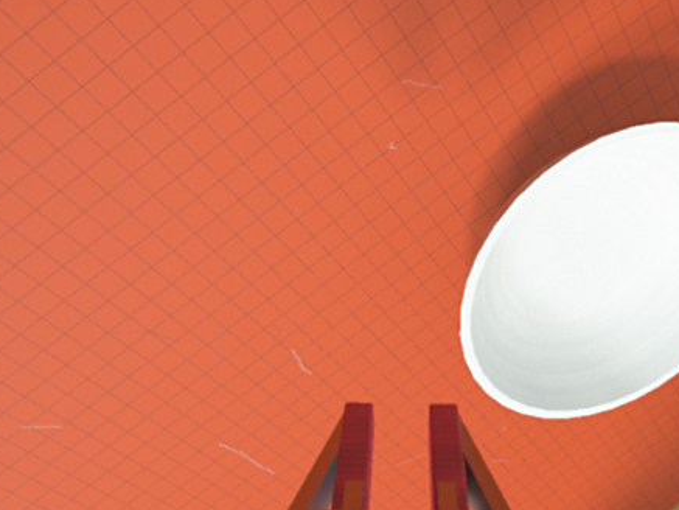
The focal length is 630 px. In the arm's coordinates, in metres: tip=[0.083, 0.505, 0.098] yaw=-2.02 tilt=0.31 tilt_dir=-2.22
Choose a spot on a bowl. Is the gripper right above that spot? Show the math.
Bowl: pixel (612, 269)
Where the gripper would land: (313, 202)
Gap right in the image ≈ 0.112 m
Gap up in the image ≈ -0.043 m
Image right, in the arm's axes = (cos(yaw), sin(yaw)) = (cos(-2.02), sin(-2.02)) = (-0.434, -0.901)
Image up, in the arm's axes = (-sin(yaw), cos(yaw)) = (0.901, -0.434)
Move = gap right × image right + gap up × image up = 0.112 × (-0.434, -0.901) + (-0.043) × (0.901, -0.434) = (-0.087, -0.082) m
Target = tip + move = (0.083, 0.505) + (-0.087, -0.082) = (-0.004, 0.423) m
Length of the move = √((-0.087)² + (-0.082)²) = 0.120 m
Lined up (within 0.02 m)? 0.120 ≥ 0.02, so no
